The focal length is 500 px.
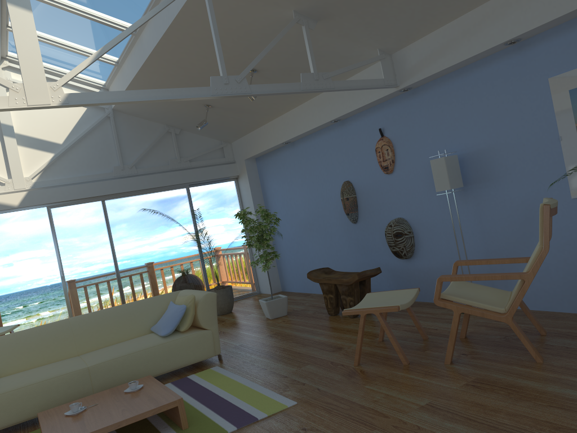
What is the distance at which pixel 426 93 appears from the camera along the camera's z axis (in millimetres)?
4869

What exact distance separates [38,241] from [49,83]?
1060 centimetres

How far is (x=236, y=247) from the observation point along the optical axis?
8260 millimetres

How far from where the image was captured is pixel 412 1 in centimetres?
404

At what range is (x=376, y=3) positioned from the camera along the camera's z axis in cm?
412

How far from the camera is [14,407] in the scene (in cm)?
376

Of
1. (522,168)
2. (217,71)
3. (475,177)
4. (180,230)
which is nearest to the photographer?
(522,168)

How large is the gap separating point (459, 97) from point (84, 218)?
5242mm

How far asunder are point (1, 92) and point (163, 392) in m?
5.30

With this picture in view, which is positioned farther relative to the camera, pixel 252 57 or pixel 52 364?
pixel 252 57

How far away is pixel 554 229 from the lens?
4.00 meters

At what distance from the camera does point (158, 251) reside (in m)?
7.57

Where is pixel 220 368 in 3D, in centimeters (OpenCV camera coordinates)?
(-59, 133, 437)

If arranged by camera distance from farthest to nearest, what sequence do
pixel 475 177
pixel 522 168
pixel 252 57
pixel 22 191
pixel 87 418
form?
1. pixel 22 191
2. pixel 252 57
3. pixel 475 177
4. pixel 522 168
5. pixel 87 418

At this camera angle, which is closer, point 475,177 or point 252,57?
point 475,177

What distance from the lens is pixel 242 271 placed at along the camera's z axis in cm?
827

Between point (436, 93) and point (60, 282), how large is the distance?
11216mm

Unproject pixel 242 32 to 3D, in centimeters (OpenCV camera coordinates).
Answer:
(-44, -178, 483)

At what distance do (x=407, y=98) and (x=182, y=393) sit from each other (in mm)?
3493

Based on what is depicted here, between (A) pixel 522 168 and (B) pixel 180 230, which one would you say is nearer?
(A) pixel 522 168

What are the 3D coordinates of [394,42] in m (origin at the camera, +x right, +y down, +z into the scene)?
(0.99, -1.63, 4.66)

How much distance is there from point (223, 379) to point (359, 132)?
10.5 feet

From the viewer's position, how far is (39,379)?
12.8ft
